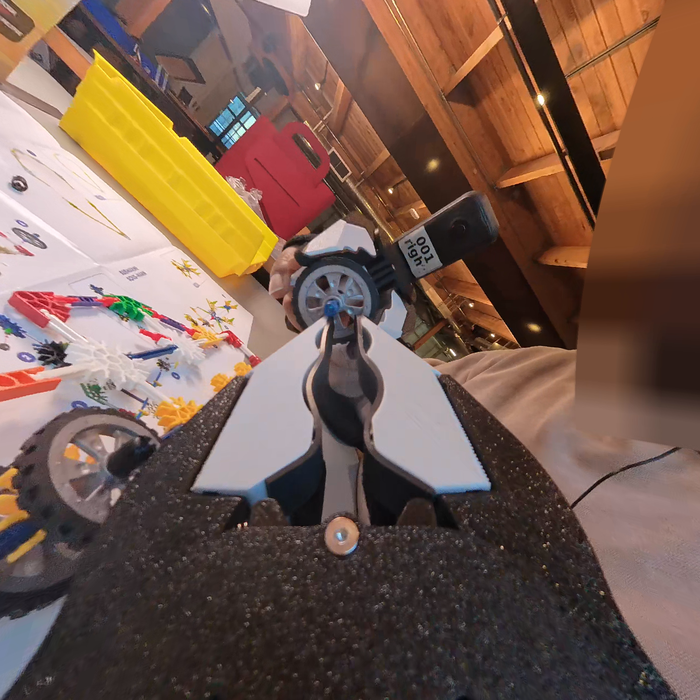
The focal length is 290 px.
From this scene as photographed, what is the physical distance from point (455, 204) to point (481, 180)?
429.5 centimetres

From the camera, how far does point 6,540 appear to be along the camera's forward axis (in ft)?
0.239

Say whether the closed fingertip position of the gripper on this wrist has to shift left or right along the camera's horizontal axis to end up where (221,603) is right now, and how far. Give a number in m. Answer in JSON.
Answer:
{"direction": "left", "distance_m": 0.019}

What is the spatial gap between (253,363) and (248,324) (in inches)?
4.48

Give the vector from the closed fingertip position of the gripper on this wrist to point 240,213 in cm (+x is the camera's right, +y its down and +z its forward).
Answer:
(-16.1, -18.7, 28.1)

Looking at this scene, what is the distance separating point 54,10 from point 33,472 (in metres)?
0.526

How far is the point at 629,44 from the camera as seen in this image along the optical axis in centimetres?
202.2

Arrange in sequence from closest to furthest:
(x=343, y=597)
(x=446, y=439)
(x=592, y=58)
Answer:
(x=343, y=597), (x=446, y=439), (x=592, y=58)

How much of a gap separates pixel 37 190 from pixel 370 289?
30.5 centimetres

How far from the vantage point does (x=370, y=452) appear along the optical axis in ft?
0.237

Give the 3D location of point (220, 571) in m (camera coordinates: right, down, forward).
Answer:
(-0.021, 0.036, 0.047)

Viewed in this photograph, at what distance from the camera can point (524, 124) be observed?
3091mm

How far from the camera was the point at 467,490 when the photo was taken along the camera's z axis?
0.209 feet

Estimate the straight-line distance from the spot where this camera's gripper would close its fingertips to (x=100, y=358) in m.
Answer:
0.134

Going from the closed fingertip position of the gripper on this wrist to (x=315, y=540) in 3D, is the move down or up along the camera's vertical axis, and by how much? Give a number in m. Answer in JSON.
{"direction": "down", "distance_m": 0.048}

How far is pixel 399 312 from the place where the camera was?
0.218m

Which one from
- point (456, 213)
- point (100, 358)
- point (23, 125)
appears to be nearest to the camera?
point (100, 358)

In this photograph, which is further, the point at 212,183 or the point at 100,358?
the point at 212,183

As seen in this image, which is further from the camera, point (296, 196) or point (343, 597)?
point (296, 196)

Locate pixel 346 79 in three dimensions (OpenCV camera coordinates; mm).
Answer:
(-42, -3307, 3588)

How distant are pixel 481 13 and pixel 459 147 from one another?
3.555 ft

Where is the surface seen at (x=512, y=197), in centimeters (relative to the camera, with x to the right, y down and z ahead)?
(209.0, -196.3, 378.8)

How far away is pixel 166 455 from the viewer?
0.230 ft

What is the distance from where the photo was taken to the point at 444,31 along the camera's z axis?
9.855ft

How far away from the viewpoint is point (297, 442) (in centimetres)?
7.3

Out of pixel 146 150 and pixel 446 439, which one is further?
pixel 146 150

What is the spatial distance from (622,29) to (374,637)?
3.516m
